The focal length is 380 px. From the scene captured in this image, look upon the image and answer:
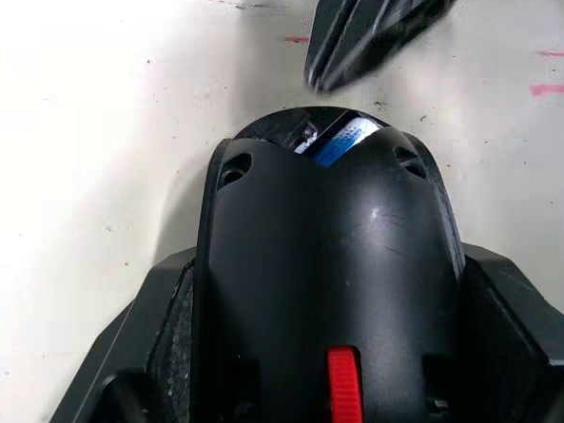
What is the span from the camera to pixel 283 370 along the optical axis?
68 mm

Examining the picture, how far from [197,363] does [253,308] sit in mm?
15

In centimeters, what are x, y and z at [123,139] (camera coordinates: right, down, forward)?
(-5.4, -2.5, 12.8)

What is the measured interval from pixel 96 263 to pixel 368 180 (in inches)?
3.07

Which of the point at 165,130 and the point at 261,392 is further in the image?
the point at 165,130

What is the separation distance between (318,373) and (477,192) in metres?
0.080

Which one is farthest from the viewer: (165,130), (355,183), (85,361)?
(165,130)

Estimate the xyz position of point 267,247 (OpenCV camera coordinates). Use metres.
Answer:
(-0.003, 0.008, 0.079)

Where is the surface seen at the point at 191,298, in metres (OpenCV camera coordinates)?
(-0.019, 0.018, 0.077)

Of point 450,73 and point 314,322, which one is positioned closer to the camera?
point 314,322

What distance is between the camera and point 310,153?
93mm

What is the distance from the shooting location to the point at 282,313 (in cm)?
7.3

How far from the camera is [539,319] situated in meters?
0.062

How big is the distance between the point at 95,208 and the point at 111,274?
23mm

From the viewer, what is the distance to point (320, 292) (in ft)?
0.244

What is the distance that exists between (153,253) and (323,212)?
0.174ft

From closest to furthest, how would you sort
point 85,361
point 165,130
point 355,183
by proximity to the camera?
point 85,361 → point 355,183 → point 165,130

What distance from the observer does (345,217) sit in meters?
0.081

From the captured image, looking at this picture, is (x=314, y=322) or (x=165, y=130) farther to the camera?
(x=165, y=130)

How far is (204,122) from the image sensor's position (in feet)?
0.429

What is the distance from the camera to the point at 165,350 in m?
0.062

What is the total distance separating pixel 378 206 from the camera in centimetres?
8.3

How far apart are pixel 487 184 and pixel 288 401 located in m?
0.091
